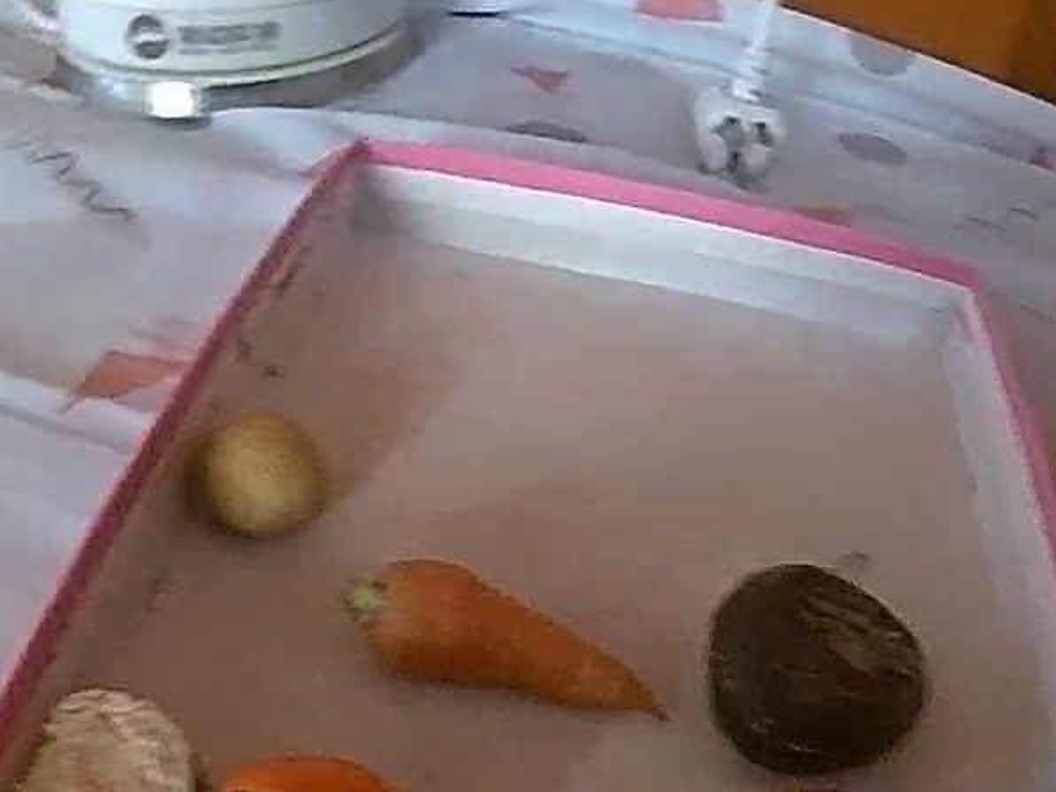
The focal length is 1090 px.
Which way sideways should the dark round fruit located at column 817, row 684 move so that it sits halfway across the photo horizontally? Left.
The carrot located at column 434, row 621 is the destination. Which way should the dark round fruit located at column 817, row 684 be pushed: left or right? Left.
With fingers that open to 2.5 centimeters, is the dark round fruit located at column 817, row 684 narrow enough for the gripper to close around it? No.
